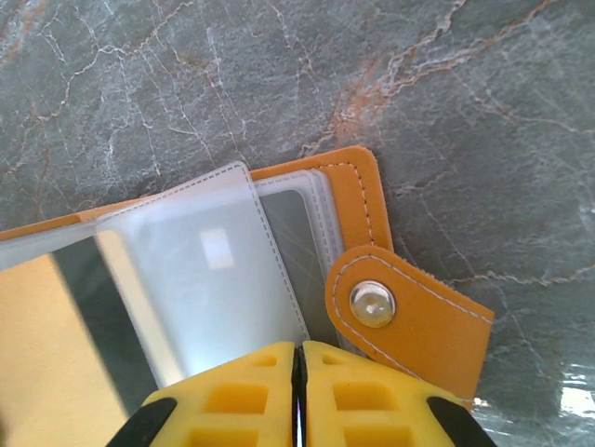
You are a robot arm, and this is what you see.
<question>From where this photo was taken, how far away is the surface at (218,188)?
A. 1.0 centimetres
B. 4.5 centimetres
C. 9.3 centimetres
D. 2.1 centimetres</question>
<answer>C</answer>
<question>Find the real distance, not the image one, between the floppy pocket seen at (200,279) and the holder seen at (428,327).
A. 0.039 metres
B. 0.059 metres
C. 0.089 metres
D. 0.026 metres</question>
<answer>B</answer>
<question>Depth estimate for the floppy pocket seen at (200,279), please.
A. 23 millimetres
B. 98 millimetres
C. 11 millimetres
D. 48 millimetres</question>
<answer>B</answer>
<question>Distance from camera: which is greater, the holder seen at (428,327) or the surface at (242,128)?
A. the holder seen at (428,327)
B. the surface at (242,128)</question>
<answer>B</answer>
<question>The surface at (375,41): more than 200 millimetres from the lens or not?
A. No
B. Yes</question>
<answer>A</answer>
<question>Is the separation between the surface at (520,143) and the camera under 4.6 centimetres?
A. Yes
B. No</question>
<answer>B</answer>
